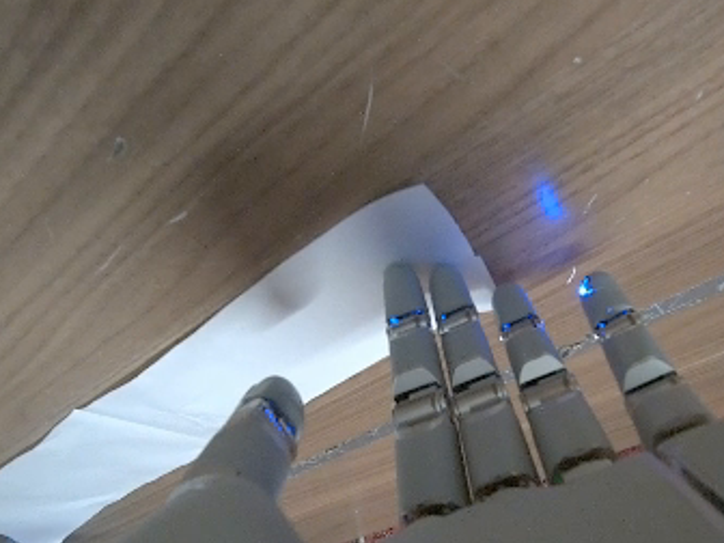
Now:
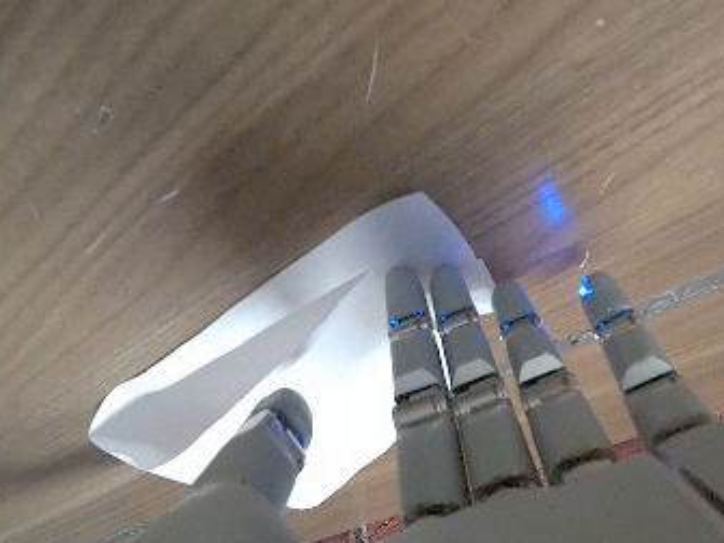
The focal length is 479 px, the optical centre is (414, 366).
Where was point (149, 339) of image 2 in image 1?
[155, 353]
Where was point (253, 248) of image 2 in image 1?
[255, 266]
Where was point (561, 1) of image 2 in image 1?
[541, 40]
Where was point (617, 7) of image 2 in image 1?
[593, 46]
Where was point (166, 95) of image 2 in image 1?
[177, 127]
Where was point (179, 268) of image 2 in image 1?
[185, 285]
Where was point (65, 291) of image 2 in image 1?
[76, 308]
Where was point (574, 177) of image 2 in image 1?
[559, 199]
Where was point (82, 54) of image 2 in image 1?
[101, 91]
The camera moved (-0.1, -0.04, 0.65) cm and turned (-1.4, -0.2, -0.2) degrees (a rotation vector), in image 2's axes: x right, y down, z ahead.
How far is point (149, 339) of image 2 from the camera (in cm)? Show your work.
Match in image 1: (155, 353)
Lens distortion: small
Corrected for the turn = (155, 353) rotated by (1.4, 0.2, 0.2) degrees = (157, 340)
Shift in x = 157 − 149 = 8 px, too small to triangulate
Estimated depth ≈ 15.4 cm
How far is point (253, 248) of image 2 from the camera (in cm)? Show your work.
Match in image 1: (255, 266)
Lens distortion: small, but non-square pixels can throw off triangulation
Estimated depth ≈ 13.1 cm
